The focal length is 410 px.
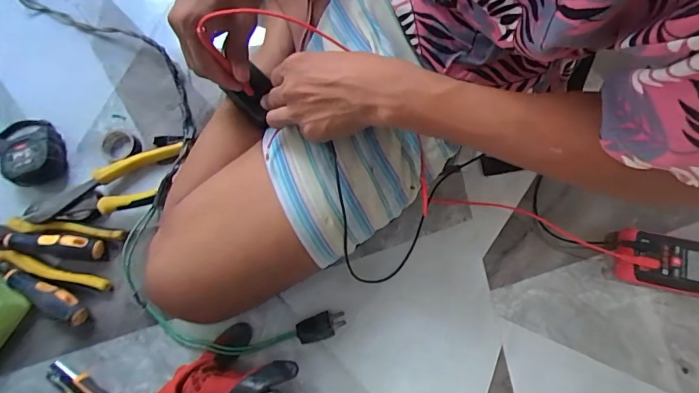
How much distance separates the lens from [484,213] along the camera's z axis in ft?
1.65

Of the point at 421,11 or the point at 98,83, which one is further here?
the point at 98,83

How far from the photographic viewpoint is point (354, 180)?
1.260ft

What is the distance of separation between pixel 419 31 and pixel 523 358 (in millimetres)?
375

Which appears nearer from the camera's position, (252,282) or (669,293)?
(252,282)

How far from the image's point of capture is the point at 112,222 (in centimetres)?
50.2

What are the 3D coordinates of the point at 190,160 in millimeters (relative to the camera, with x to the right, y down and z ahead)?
(-168, -38, 442)

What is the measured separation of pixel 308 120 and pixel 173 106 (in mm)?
298

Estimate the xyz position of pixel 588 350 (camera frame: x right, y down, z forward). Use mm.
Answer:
(272, 175, 460)

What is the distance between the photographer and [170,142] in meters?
0.53

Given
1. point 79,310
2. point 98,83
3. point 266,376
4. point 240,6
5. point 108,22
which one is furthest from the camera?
point 98,83

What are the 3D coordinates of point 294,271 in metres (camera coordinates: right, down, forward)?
(-0.054, 0.075, 0.412)

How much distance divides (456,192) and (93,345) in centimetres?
46.5

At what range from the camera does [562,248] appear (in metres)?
0.49

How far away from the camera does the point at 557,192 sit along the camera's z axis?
1.643ft

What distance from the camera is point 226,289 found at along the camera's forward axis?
0.38 m

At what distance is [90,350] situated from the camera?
48.2 cm

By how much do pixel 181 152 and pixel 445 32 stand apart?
34.6 cm

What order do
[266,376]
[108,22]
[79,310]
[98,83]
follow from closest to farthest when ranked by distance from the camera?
[266,376]
[79,310]
[108,22]
[98,83]

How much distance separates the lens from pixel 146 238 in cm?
50.7

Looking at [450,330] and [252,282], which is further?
[450,330]

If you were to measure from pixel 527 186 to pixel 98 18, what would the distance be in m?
0.64

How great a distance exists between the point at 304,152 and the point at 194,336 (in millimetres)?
263
